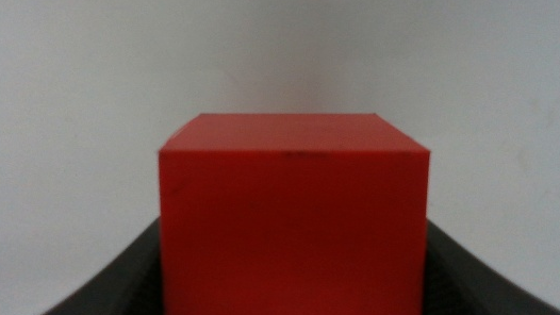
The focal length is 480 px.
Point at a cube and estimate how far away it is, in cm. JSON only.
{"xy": [292, 224], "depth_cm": 9.1}
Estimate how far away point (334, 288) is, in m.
0.10
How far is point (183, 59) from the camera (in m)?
0.16
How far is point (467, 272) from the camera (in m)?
0.09
